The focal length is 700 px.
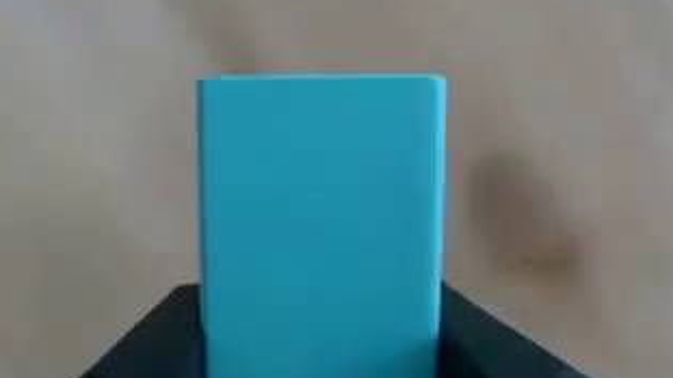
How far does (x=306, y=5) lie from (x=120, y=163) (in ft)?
0.177

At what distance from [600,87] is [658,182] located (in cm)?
2.5

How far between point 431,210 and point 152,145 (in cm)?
8.6

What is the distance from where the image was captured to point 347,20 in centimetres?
15.6

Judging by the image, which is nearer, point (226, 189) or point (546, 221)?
point (226, 189)

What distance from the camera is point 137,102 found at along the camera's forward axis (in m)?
0.152

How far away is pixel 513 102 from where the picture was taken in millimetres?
161

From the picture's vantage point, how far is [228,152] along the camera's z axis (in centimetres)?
8.3

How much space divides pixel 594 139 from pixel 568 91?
0.039ft

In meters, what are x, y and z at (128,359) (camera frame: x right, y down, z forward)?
(-0.024, 0.019, 0.077)

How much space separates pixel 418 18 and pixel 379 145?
81mm

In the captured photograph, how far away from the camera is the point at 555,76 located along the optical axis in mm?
161

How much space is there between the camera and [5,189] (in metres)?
0.150

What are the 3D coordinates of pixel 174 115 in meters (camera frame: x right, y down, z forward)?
(-0.036, -0.016, 0.153)

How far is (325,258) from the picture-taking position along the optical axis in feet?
0.276

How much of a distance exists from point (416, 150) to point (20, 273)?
10.8cm

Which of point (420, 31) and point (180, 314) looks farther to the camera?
point (420, 31)

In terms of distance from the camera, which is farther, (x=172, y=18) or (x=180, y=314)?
(x=172, y=18)

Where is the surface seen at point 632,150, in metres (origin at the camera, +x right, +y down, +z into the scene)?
(0.064, -0.008, 0.164)

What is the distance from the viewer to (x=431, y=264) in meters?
0.086

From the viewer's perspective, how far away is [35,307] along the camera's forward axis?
152mm
